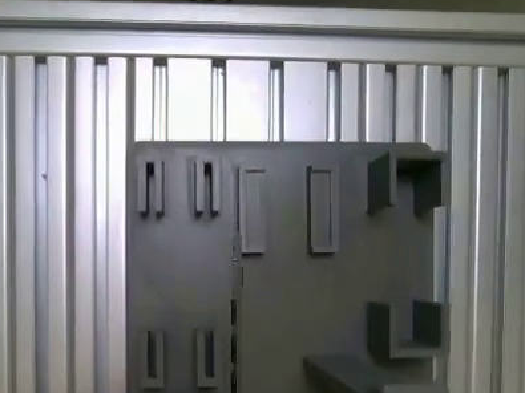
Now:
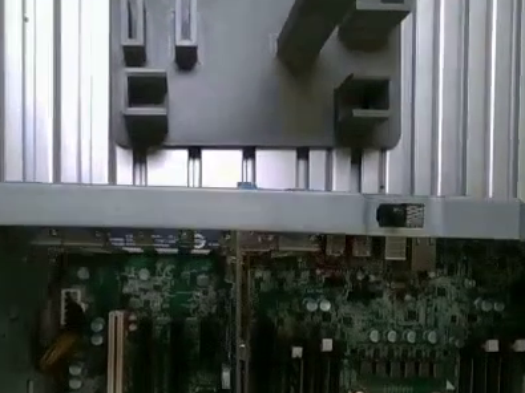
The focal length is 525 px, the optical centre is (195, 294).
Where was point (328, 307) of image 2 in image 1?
out of view
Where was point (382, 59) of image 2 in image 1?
[412, 370]
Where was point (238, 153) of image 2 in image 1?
out of view
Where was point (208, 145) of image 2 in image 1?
out of view
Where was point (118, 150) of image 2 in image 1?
out of view
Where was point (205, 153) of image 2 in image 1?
out of view
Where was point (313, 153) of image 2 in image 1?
out of view
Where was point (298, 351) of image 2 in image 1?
out of view
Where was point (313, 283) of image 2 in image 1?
out of view
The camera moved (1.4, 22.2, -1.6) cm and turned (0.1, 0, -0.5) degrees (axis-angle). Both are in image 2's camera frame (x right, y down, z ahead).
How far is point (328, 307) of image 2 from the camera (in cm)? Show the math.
In image 1: out of view, so can't triangulate
Depth ≈ 35.6 cm
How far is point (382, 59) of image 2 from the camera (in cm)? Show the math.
In image 1: (412, 370)
Lens distortion: small
Corrected for the turn = (412, 370) rotated by (-0.1, 0, 0.5) degrees = (411, 373)
Shift in y = 373 − 59 = 314 px
Pixels from centre = 373 − 294 = 79 px
Depth = (focal length × move down − pixels from centre × move ahead) / shift = (525 × 22.2 − 79 × (-1.6)) / 314 = (11655 − (-126.4)) / 314 = 11781.4 / 314 = 37.5 cm
